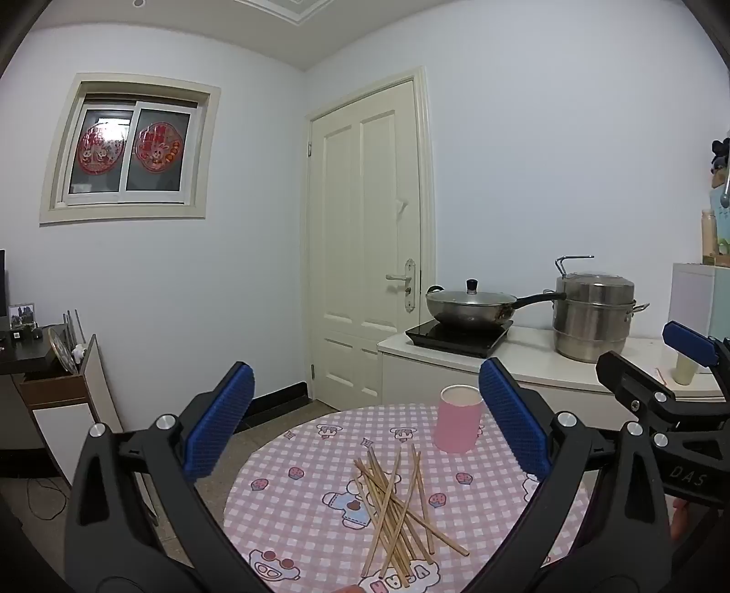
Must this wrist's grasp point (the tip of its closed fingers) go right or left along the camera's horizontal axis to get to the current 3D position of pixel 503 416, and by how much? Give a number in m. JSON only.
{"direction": "right", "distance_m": 0.050}

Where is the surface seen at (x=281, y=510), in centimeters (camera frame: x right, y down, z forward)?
(-12.1, 32.4, 28.7)

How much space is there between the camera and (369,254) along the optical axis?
1.500 meters

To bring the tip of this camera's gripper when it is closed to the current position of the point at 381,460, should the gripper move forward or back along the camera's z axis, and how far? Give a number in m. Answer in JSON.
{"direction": "forward", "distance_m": 0.290}

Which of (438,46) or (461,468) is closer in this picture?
(461,468)

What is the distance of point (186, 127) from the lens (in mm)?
1253

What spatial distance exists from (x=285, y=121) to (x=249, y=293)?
119.2cm

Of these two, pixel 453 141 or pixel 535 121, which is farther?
pixel 453 141

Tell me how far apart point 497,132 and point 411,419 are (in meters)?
1.129

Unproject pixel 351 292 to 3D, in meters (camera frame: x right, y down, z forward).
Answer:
(-0.093, 0.064, 1.608)

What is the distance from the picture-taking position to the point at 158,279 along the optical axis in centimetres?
118.7

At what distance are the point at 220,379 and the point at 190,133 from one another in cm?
150.0

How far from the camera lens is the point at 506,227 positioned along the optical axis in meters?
1.033

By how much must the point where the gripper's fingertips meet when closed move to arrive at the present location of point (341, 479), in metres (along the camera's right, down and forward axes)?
(-0.040, 0.281, 0.237)

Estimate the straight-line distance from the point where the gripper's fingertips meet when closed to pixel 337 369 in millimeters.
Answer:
1702

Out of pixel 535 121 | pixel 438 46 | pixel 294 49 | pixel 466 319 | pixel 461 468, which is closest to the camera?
pixel 461 468

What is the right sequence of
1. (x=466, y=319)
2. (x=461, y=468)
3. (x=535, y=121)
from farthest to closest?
(x=535, y=121) → (x=466, y=319) → (x=461, y=468)

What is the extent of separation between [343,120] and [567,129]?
1.265 meters

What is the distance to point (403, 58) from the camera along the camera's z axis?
122.7 cm

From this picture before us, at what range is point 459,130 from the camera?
1106 mm

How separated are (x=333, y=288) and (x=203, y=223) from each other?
0.866m

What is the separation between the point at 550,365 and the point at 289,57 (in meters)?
2.351

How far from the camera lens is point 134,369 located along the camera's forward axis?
3.471 feet

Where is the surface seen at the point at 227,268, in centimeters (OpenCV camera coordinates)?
(-80.9, -7.2, 150.0)

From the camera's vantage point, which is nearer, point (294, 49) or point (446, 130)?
point (446, 130)

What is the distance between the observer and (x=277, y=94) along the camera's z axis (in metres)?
1.601

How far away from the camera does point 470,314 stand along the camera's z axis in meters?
0.790
